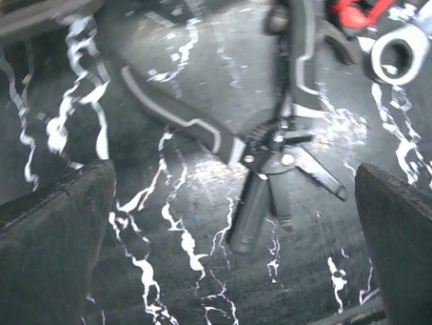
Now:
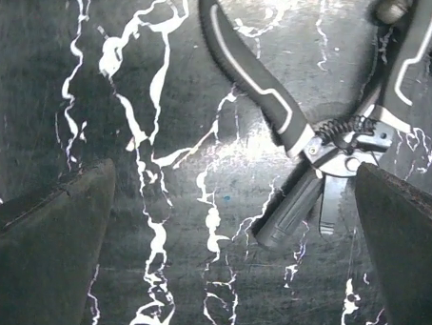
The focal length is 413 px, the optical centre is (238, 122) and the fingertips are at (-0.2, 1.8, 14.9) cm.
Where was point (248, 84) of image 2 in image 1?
[173, 122]
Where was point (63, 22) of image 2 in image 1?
[8, 120]
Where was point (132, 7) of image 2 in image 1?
[60, 89]
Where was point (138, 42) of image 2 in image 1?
[75, 116]
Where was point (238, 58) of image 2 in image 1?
[159, 103]
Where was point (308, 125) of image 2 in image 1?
[237, 138]
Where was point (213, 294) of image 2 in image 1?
[211, 307]
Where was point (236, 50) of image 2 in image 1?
[154, 97]
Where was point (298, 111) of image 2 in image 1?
[224, 130]
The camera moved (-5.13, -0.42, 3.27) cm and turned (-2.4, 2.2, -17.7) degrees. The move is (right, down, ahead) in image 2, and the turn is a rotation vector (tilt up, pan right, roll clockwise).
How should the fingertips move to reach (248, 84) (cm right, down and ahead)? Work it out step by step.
In image 1: (173, 122)
Lens distortion: small
Without the rotation = (173, 122) rotated by (2.4, -2.2, 17.7) degrees = (163, 83)
Shift in x = 163 - 248 = -85 px
Pixels from centre = 163 - 238 = -75 px
Depth = (focal length * move right - pixels from centre * move ahead) / shift = (413 * (-5.13) - (-75) * 3.27) / (-85) = (-2118.69 - (-245.25)) / (-85) = -1873.44 / (-85) = 22.0 cm
Right of the camera = (x - centre x) * depth / focal length = (248 - 238) * 22.0 / 413 = 0.5 cm
Down from the camera = (y - centre y) * depth / focal length = (84 - 122) * 22.0 / 413 = -2.0 cm
Offset = (right, down, depth) - fingertips = (0.5, -2.0, 22.0) - (-0.2, 1.8, 14.9) = (0.7, -3.8, 7.1) cm
Between the fingers? no
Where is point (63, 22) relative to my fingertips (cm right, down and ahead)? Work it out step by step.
In image 1: (8, 120)
Lens distortion: small
Without the rotation = (8, 120) rotated by (2.4, -2.2, 17.7) degrees = (0, 28)
Shift in x = 0 - 63 = -63 px
Pixels from centre = 0 - 238 = -238 px
Depth = (focal length * move right - pixels from centre * move ahead) / shift = (413 * (-5.13) - (-238) * 3.27) / (-63) = (-2118.69 - (-778.26)) / (-63) = -1340.43 / (-63) = 21.3 cm
Right of the camera = (x - centre x) * depth / focal length = (63 - 238) * 21.3 / 413 = -9.0 cm
Down from the camera = (y - centre y) * depth / focal length = (22 - 122) * 21.3 / 413 = -5.2 cm
Offset = (right, down, depth) - fingertips = (-9.0, -5.2, 21.3) - (-0.2, 1.8, 14.9) = (-8.8, -7.0, 6.4) cm
Between the fingers? no
